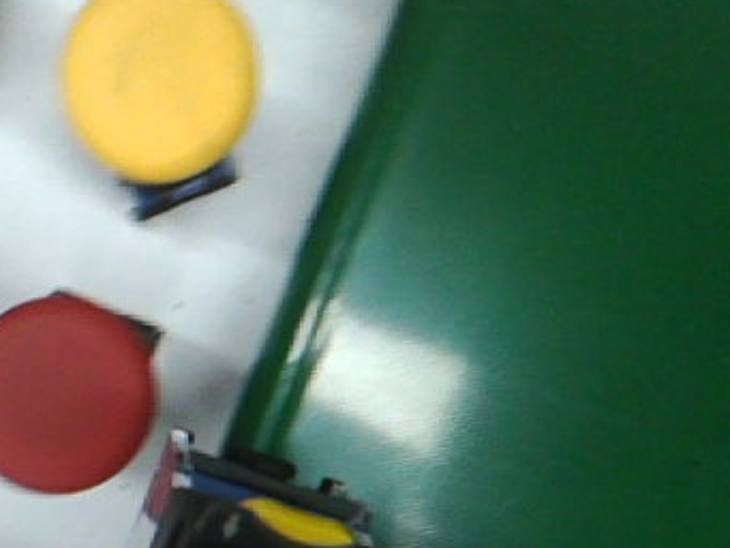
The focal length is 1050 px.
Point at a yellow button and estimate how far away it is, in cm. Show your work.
Pixel: (159, 50)
Edge pixels: (65, 75), (255, 75)
Span in pixels = 255 - 65 = 190 px
True span ≈ 3.6 cm
Distance from the camera = focal length × true span / span in pixels = 1050 × 3.6 / 190 = 19.9 cm
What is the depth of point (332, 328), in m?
0.212
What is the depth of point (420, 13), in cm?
21.0
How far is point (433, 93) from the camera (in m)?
0.209
